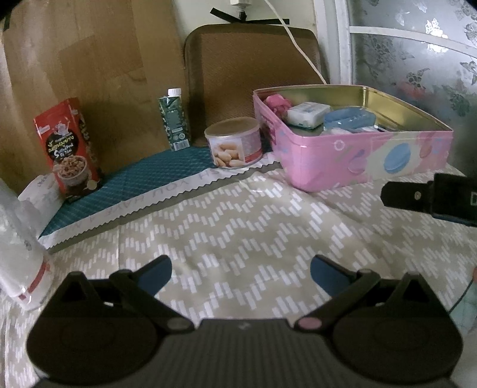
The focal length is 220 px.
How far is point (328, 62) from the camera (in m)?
0.510
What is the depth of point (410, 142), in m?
0.219
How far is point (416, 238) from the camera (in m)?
0.174
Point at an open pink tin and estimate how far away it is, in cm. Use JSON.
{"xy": [358, 161], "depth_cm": 23.1}
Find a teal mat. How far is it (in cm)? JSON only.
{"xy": [134, 182], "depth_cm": 33.9}
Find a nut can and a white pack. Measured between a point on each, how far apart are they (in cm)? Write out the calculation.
Nut can: pixel (235, 143), depth ≈ 29.7 cm
White pack: pixel (307, 113), depth ≈ 37.9 cm
Gap across the image ≈ 15.6 cm
Depth gap = 37.9 − 29.7 = 8.2 cm
Total distance = √(gap across the image² + depth gap²) = √(15.6² + 8.2²) = 17.6 cm
